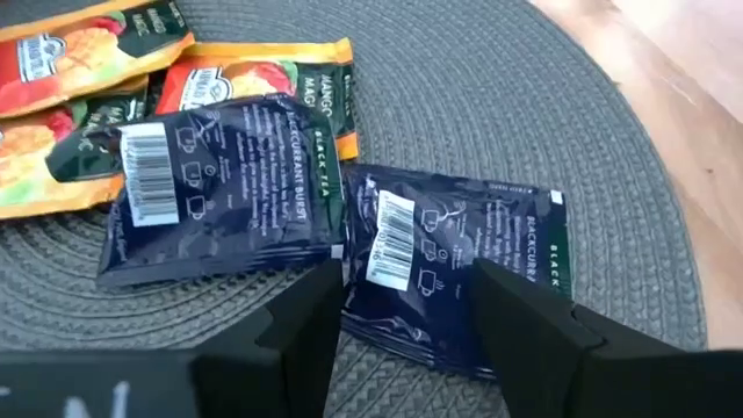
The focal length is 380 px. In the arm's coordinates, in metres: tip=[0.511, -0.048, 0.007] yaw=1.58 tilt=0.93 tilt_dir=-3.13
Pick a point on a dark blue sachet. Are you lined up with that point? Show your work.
Dark blue sachet: pixel (452, 261)
Going straight down, the gripper lands at: (409, 277)
Error right in the picture ≈ 0.012 m
Error up in the picture ≈ 0.004 m
Picture right, in the arm's axes = (cos(yaw), sin(yaw)) = (cos(1.58), sin(1.58)) = (-0.009, 1.000)
Picture up, in the arm's axes = (-sin(yaw), cos(yaw)) = (-1.000, -0.009)
Move = error right × picture right + error up × picture up = 0.012 × (-0.009, 1.000) + 0.004 × (-1.000, -0.009) = (-0.004, 0.012) m
Target = tip + move = (0.511, -0.048) + (-0.004, 0.012) = (0.507, -0.036) m
Length of the move = √((-0.004)² + 0.012²) = 0.013 m
Lined up (within 0.02 m)? 0.013 < 0.02, so yes
